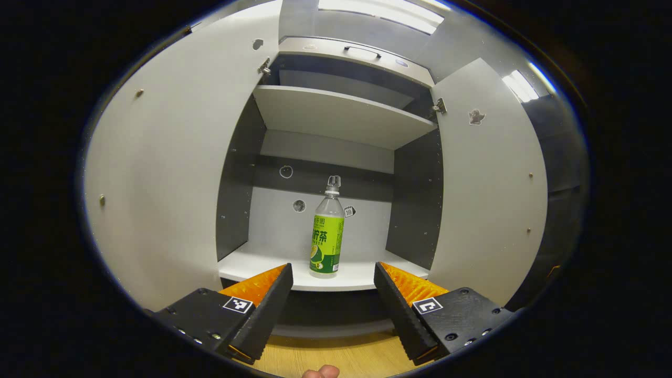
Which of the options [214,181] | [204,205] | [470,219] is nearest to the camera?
[204,205]

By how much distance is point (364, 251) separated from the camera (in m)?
0.540

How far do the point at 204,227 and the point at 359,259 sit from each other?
16.36 inches

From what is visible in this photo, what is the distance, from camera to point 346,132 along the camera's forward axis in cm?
48.8

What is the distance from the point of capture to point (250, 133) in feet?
1.159

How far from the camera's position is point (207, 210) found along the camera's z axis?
0.188 m

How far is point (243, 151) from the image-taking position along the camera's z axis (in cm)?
33.7

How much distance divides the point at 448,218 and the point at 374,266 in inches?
9.01

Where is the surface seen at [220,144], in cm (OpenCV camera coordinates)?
(-17.5, -8.1, 20.1)

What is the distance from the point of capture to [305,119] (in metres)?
0.429

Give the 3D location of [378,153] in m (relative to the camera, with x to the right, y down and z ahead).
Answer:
(0.152, -0.153, 0.567)

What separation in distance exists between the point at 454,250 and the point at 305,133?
554 mm

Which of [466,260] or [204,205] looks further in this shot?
[466,260]

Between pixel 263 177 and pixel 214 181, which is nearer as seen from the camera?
pixel 214 181

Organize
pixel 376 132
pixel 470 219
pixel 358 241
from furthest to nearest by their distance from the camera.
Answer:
pixel 358 241 > pixel 376 132 > pixel 470 219

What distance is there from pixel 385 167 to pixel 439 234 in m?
0.334

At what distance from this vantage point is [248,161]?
38.9 centimetres

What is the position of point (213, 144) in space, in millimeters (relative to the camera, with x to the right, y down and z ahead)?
(-172, -76, 182)

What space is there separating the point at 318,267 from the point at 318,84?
57.2 centimetres

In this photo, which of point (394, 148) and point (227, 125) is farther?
point (394, 148)

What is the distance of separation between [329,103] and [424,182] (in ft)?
1.089

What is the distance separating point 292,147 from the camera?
1.654 feet

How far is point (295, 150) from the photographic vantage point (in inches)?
19.89
